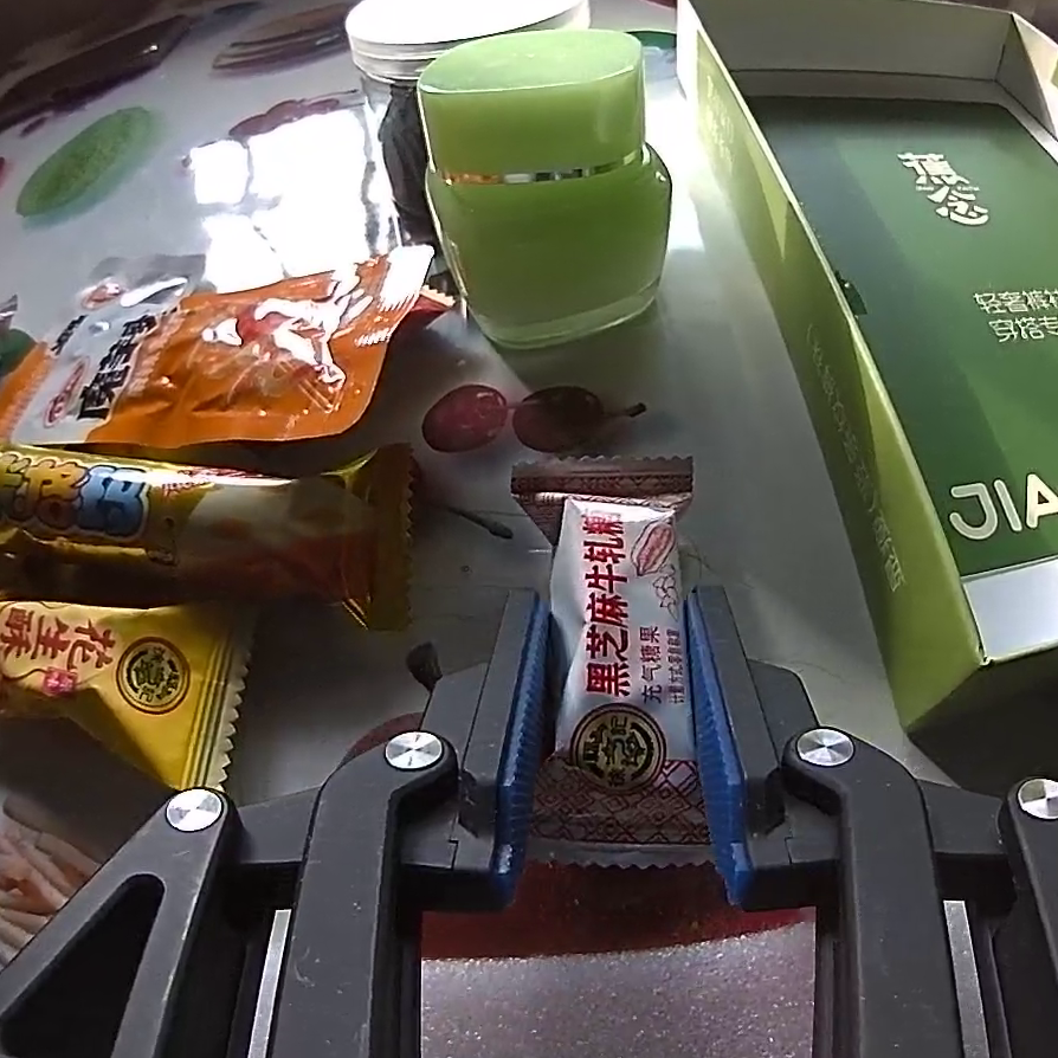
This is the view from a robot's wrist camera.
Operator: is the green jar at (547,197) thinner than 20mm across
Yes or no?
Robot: no
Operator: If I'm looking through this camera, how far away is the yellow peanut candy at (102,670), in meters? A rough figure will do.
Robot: It's about 0.10m away.
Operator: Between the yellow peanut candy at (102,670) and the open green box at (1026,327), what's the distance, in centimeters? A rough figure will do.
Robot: Looks like 23cm.
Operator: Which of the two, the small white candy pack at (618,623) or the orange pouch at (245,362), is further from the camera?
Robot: The orange pouch, it's more distant.
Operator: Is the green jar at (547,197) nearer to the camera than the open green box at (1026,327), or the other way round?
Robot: The green jar is nearer the lens.
